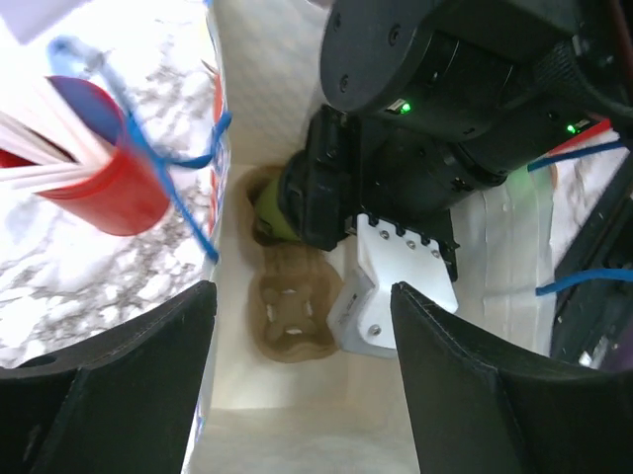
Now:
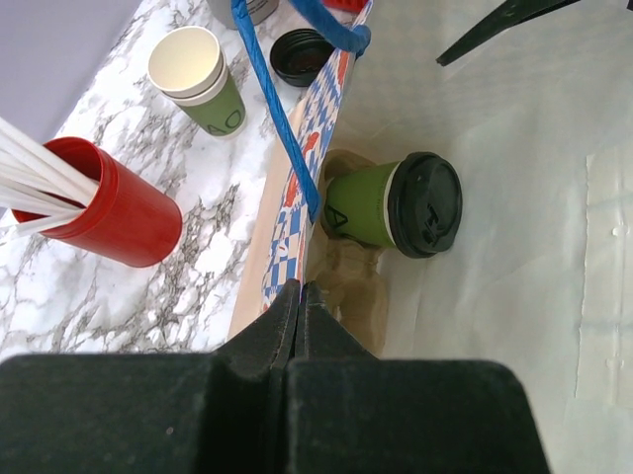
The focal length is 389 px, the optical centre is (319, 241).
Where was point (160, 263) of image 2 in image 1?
[135, 236]
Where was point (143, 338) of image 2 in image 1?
[96, 314]
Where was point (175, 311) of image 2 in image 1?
[140, 295]
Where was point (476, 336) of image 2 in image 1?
hidden
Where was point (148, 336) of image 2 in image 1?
[102, 313]
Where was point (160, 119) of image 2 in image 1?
[173, 74]
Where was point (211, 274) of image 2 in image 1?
[190, 266]
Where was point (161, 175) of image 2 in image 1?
[160, 138]
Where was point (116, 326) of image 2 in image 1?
[65, 291]
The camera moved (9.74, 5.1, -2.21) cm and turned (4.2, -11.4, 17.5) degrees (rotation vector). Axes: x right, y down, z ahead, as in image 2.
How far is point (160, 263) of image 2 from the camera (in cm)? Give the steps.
Same point in image 1: (135, 236)
Lens distortion: small
Without the rotation = (135, 236) rotated by (-4.2, 11.4, -17.5) degrees = (231, 304)
Shift in x = 231 - 160 = 71 px
Pixels from centre = 231 - 319 = -88 px
Depth = (focal length · move right - pixels from centre · move ahead) / shift = (389 · 9.74 - (-88) · (-2.21)) / 71 = (3788.86 - 194.48) / 71 = 3594.38 / 71 = 50.6 cm
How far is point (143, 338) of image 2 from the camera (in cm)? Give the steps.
Same point in image 1: (96, 314)
Lens distortion: small
Without the rotation = (96, 314) rotated by (-4.2, 11.4, -17.5) degrees = (218, 386)
Shift in x = 218 - 143 = 75 px
Pixels from centre = 218 - 319 = -101 px
Depth = (focal length · move right - pixels from centre · move ahead) / shift = (389 · 9.74 - (-101) · (-2.21)) / 75 = (3788.86 - 223.21) / 75 = 3565.65 / 75 = 47.5 cm
